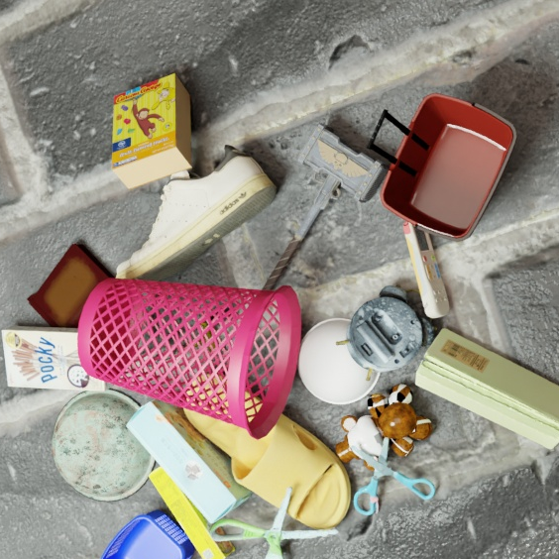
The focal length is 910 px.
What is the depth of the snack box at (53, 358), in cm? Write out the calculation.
Edges: (6, 379), (105, 384)
True size ≈ 13.5 cm
Size in the image = √((105 − 6)² + (384 − 379)²) = 99 px
Distance = focal length × true size / size in the image = 910 × 13.5 / 99 = 124.1 cm
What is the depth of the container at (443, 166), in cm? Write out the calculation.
Edges: (461, 99), (407, 222)
True size ≈ 14.9 cm
Size in the image = √((461 − 407)² + (222 − 99)²) = 134 px
Distance = focal length × true size / size in the image = 910 × 14.9 / 134 = 101.2 cm
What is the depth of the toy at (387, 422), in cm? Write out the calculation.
Edges: (339, 456), (414, 409)
True size ≈ 11.1 cm
Size in the image = √((414 − 339)² + (456 − 409)²) = 89 px
Distance = focal length × true size / size in the image = 910 × 11.1 / 89 = 113.5 cm
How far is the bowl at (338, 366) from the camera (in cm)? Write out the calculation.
Edges: (338, 318), (338, 405)
True size ≈ 11.0 cm
Size in the image = 405 − 318 = 87 px
Distance = focal length × true size / size in the image = 910 × 11.0 / 87 = 115.1 cm
